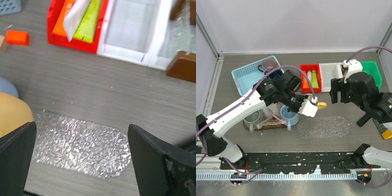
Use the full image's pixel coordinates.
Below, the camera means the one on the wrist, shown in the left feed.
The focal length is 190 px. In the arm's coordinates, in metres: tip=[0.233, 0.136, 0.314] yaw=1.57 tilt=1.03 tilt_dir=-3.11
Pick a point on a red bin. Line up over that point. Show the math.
Red bin: pixel (52, 26)
Going straight down, the gripper lands at: (89, 130)
Gap right in the image ≈ -0.083 m
Gap up in the image ≈ 0.233 m
Image right, in the arm's axes = (cos(yaw), sin(yaw)) = (cos(1.57), sin(1.57)) = (0.001, 1.000)
Image up, in the arm's axes = (-sin(yaw), cos(yaw)) = (-1.000, 0.001)
Move = gap right · image right + gap up · image up = -0.083 · (0.001, 1.000) + 0.233 · (-1.000, 0.001) = (-0.233, -0.083) m
Goal = tip + move = (0.233, 0.136) + (-0.233, -0.083) = (0.000, 0.053) m
Length of the move = √((-0.233)² + (-0.083)²) = 0.247 m
Lined up already (within 0.02 m)? 0.247 ≥ 0.02, so no
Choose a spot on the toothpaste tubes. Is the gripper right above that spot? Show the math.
Toothpaste tubes: pixel (83, 19)
Going straight down, the gripper lands at: (89, 130)
Gap right in the image ≈ -0.014 m
Gap up in the image ≈ 0.256 m
Image right, in the arm's axes = (cos(yaw), sin(yaw)) = (cos(1.57), sin(1.57)) = (0.001, 1.000)
Image up, in the arm's axes = (-sin(yaw), cos(yaw)) = (-1.000, 0.001)
Move = gap right · image right + gap up · image up = -0.014 · (0.001, 1.000) + 0.256 · (-1.000, 0.001) = (-0.256, -0.014) m
Goal = tip + move = (0.233, 0.136) + (-0.256, -0.014) = (-0.023, 0.122) m
Length of the move = √((-0.256)² + (-0.014)²) = 0.256 m
Lined up (within 0.02 m)? 0.256 ≥ 0.02, so no
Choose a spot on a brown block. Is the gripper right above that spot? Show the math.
Brown block: pixel (192, 65)
Going straight down, the gripper lands at: (89, 130)
Gap right in the image ≈ 0.191 m
Gap up in the image ≈ 0.118 m
Image right, in the arm's axes = (cos(yaw), sin(yaw)) = (cos(1.57), sin(1.57)) = (0.001, 1.000)
Image up, in the arm's axes = (-sin(yaw), cos(yaw)) = (-1.000, 0.001)
Move = gap right · image right + gap up · image up = 0.191 · (0.001, 1.000) + 0.118 · (-1.000, 0.001) = (-0.118, 0.191) m
Goal = tip + move = (0.233, 0.136) + (-0.118, 0.191) = (0.115, 0.327) m
Length of the move = √((-0.118)² + 0.191²) = 0.225 m
Lined up (within 0.02 m)? 0.225 ≥ 0.02, so no
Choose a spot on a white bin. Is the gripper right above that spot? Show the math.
White bin: pixel (129, 30)
Going straight down, the gripper lands at: (89, 130)
Gap right in the image ≈ 0.100 m
Gap up in the image ≈ 0.251 m
Image right, in the arm's axes = (cos(yaw), sin(yaw)) = (cos(1.57), sin(1.57)) = (0.001, 1.000)
Image up, in the arm's axes = (-sin(yaw), cos(yaw)) = (-1.000, 0.001)
Move = gap right · image right + gap up · image up = 0.100 · (0.001, 1.000) + 0.251 · (-1.000, 0.001) = (-0.251, 0.100) m
Goal = tip + move = (0.233, 0.136) + (-0.251, 0.100) = (-0.018, 0.236) m
Length of the move = √((-0.251)² + 0.100²) = 0.270 m
Lined up (within 0.02 m)? 0.270 ≥ 0.02, so no
